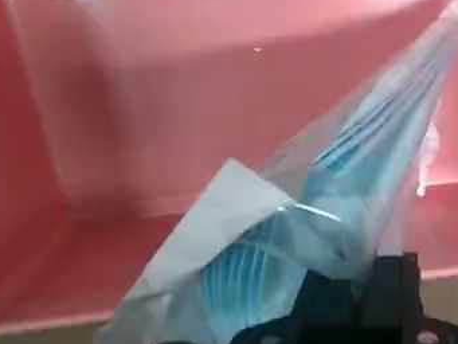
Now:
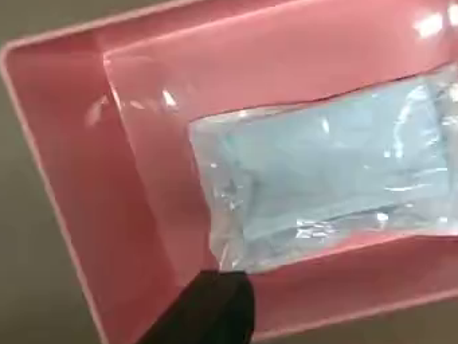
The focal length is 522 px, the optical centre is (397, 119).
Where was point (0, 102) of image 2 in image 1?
out of view
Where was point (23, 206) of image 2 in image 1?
out of view
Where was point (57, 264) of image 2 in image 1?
out of view
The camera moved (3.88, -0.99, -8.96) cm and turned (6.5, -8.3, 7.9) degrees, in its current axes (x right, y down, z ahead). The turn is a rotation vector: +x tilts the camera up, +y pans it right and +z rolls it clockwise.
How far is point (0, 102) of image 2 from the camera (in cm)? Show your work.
Same point in image 1: out of view, so can't triangulate
Depth by eye ≈ 44.1 cm
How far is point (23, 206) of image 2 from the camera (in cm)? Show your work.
Same point in image 1: out of view, so can't triangulate
Depth by eye ≈ 45.7 cm
